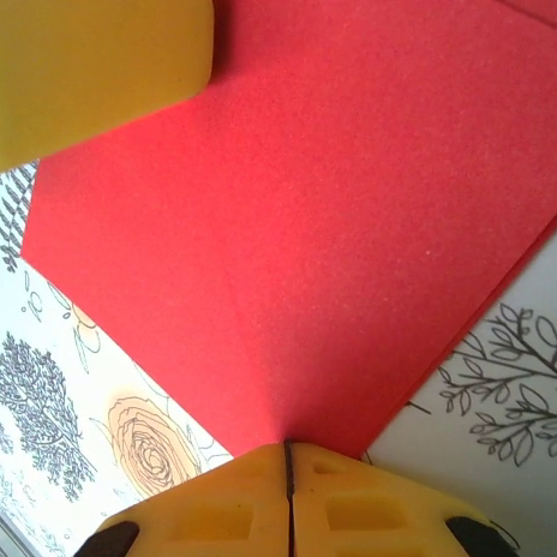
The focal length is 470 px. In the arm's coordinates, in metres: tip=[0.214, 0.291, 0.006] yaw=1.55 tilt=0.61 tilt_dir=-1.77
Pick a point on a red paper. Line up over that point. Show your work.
Red paper: at (288, 240)
Where the gripper would land: (293, 464)
Offset right in the image ≈ 0.001 m
Offset up in the image ≈ 0.046 m
Image right, in the arm's axes = (cos(yaw), sin(yaw)) = (cos(1.55), sin(1.55)) = (0.021, 1.000)
Image up, in the arm's axes = (-sin(yaw), cos(yaw)) = (-1.000, 0.021)
Move = offset right * image right + offset up * image up = 0.001 * (0.021, 1.000) + 0.046 * (-1.000, 0.021) = (-0.046, 0.002) m
Target = tip + move = (0.214, 0.291) + (-0.046, 0.002) = (0.168, 0.293) m
Length of the move = sqrt((-0.046)^2 + 0.002^2) = 0.046 m
Lined up already (within 0.02 m)? 0.046 >= 0.02, so no
